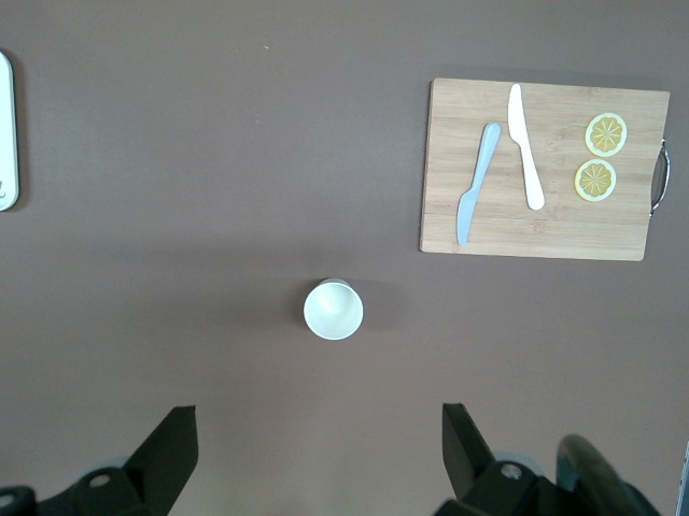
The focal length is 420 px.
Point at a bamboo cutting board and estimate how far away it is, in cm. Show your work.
Pixel: (573, 228)
Edge pixels: (426, 164), (652, 178)
Apparent size = sqrt((652 - 426)**2 + (178 - 164)**2) = 226 px
Actual size ~ 32.8 cm
Distance = focal length * actual size / apparent size = 420 * 32.8 / 226 = 61.0 cm
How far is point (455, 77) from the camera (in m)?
0.574
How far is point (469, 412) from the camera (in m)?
0.654
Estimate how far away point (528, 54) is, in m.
0.571
